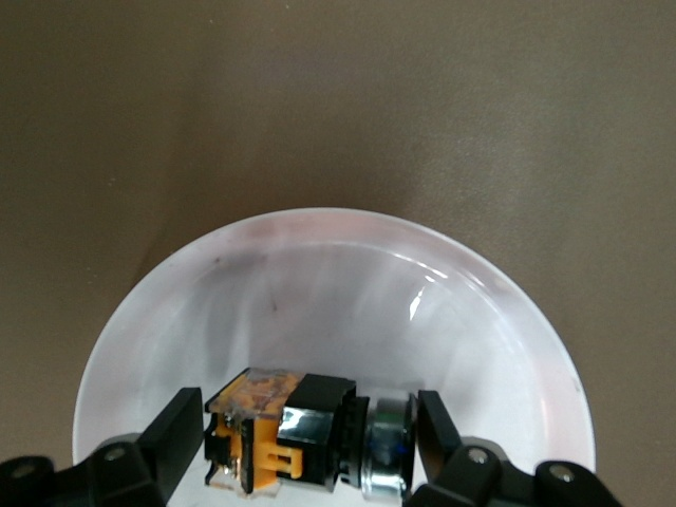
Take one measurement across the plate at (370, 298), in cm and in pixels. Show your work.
Actual span ≈ 16.4 cm
Edge pixels: (101, 333), (561, 342)
Span in pixels = sqrt((561 - 101)^2 + (342 - 333)^2) = 460 px
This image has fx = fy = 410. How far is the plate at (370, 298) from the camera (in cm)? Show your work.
Depth = focal length * actual span / span in pixels = 410 * 16.4 / 460 = 14.6 cm
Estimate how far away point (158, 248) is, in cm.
16.0
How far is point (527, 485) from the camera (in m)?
0.103
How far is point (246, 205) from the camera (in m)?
0.155
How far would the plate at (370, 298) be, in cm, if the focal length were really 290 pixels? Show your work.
Depth = focal length * actual span / span in pixels = 290 * 16.4 / 460 = 10.3 cm
